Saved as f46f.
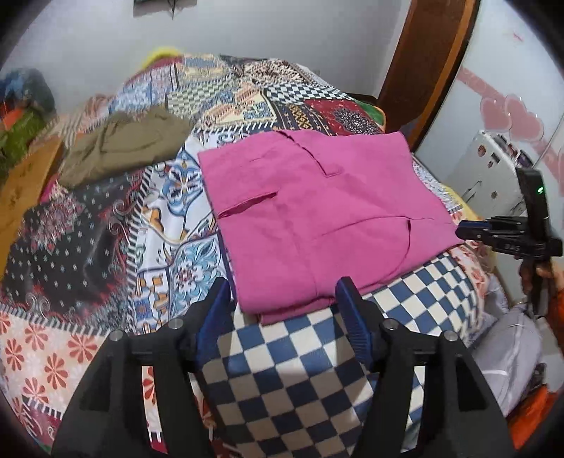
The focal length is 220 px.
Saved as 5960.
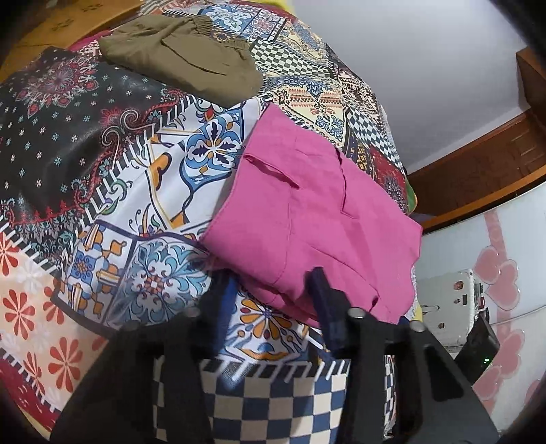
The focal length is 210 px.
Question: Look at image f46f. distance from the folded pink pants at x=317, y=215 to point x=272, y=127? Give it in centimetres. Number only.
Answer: 23.9

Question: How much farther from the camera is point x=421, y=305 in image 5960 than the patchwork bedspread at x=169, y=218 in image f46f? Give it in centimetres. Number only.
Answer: 56.6

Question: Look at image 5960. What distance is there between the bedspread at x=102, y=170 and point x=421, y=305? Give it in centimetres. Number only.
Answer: 117.4

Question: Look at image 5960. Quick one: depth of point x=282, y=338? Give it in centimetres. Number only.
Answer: 11.0

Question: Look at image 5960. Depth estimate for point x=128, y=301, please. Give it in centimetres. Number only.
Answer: 8.9

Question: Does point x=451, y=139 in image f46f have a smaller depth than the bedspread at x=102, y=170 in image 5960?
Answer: no

